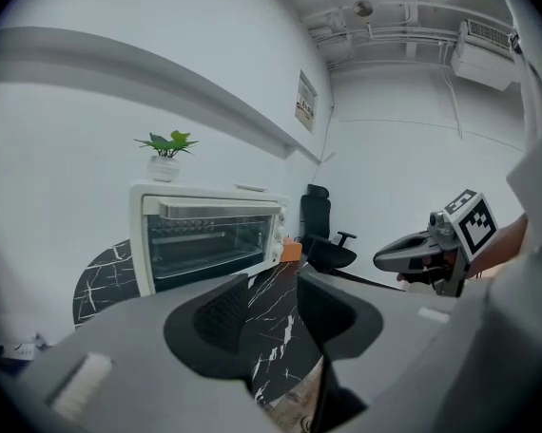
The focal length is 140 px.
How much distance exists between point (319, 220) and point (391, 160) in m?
1.148

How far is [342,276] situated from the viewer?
1750mm

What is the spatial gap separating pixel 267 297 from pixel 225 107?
98.4 centimetres

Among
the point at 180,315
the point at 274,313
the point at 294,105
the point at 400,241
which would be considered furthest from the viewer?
the point at 294,105

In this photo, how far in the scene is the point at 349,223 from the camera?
5.512 ft

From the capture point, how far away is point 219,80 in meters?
0.496

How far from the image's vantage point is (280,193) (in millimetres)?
1391

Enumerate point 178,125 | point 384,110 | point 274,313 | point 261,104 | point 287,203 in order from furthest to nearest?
point 384,110 > point 261,104 > point 178,125 > point 287,203 > point 274,313

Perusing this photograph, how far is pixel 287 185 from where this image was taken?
1359mm

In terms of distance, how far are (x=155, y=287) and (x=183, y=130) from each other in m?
0.715

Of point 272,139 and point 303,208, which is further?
point 303,208

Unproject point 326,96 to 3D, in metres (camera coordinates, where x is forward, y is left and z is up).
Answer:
(1.512, -0.772, 1.652)

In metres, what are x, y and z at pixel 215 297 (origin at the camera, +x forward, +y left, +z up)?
(0.075, 0.032, -0.047)

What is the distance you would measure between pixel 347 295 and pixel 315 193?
1704mm

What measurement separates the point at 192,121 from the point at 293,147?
94.8 cm

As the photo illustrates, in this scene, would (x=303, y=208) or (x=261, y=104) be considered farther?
(x=303, y=208)

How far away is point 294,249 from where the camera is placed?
59.6cm

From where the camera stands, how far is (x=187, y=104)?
55.3 centimetres

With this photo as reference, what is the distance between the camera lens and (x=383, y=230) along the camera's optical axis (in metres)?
1.441

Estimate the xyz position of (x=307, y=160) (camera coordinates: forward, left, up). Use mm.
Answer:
(1520, -416, 629)

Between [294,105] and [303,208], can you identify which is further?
[303,208]

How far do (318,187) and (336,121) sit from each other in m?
1.030

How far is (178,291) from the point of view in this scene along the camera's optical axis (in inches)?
2.88
